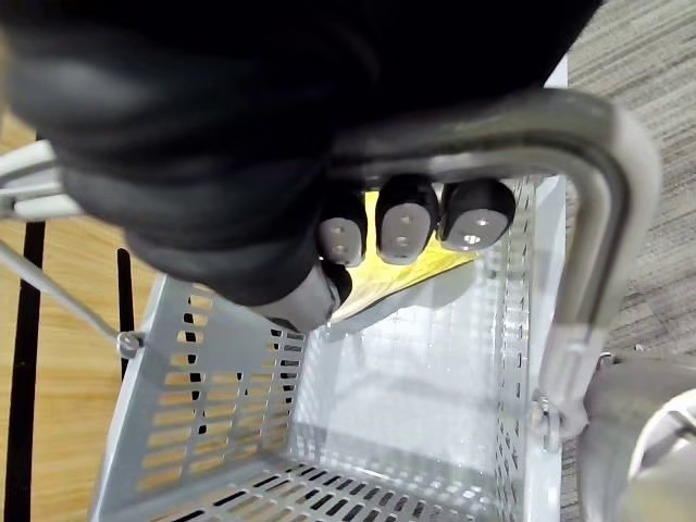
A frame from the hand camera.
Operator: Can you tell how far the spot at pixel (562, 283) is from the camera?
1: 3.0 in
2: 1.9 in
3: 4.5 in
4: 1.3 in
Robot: 1
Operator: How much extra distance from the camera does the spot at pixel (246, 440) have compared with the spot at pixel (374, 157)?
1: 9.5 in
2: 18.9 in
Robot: 1
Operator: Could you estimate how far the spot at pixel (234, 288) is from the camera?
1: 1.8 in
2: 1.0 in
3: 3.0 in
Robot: 3
